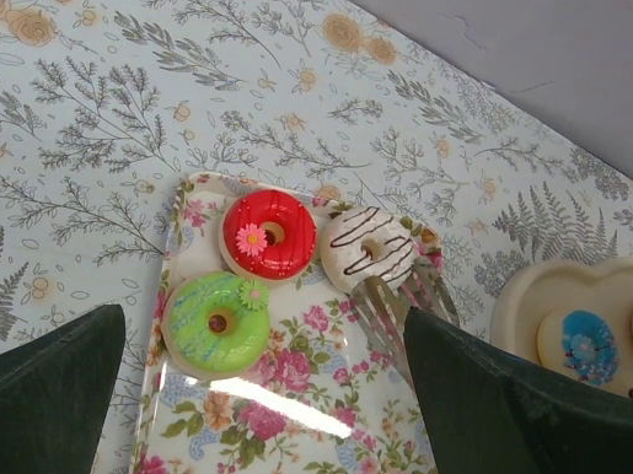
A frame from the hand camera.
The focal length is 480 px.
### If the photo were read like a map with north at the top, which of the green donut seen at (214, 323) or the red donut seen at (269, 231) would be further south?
The green donut.

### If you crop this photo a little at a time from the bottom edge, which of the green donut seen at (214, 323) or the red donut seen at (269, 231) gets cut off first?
The green donut.

